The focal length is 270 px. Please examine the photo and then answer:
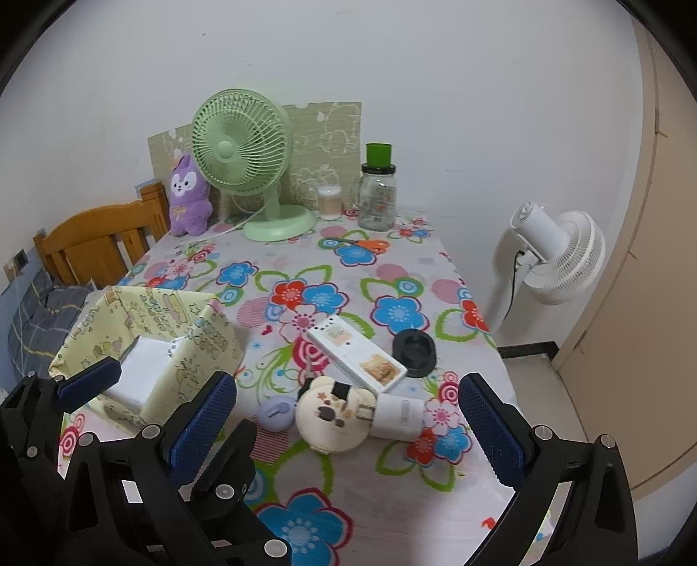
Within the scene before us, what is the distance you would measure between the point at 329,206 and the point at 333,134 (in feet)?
0.613

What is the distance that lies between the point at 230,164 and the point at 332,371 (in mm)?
393

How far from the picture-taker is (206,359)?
229 millimetres

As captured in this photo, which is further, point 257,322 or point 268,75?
point 268,75

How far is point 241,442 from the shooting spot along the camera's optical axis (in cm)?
9.9

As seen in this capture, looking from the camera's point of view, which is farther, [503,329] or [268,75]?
[503,329]

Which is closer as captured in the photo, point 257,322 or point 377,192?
point 257,322

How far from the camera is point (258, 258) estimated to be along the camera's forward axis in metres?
0.497

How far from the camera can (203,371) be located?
0.733 ft

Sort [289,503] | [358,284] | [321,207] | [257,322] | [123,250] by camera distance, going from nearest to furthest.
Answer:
[289,503], [257,322], [358,284], [321,207], [123,250]

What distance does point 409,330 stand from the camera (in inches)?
13.41

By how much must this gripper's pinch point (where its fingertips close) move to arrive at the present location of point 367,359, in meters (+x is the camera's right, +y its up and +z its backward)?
(0.022, -0.030, -0.158)

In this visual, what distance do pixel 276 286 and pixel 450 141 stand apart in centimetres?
55.7

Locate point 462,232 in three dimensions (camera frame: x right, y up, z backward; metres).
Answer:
(0.347, 0.196, -0.733)

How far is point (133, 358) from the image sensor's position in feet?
0.941

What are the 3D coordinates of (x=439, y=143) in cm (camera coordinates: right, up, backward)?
(23.6, 39.5, -57.2)

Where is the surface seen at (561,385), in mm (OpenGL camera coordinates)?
(1107, -447, -998)

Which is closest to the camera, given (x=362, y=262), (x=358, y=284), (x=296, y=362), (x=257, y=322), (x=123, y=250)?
(x=296, y=362)

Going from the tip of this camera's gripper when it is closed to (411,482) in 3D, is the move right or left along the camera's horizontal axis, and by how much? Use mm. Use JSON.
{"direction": "right", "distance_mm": 58}

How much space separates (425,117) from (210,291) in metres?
0.618

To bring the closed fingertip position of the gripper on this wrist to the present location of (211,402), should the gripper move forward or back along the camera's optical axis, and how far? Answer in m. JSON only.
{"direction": "back", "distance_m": 0.044}

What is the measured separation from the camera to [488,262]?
795 mm

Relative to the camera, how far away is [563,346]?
1017 mm

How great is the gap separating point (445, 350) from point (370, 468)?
0.575 ft

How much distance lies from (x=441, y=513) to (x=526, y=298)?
39.94 inches

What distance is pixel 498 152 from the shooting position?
0.570 m

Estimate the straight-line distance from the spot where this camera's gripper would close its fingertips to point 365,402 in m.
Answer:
0.146
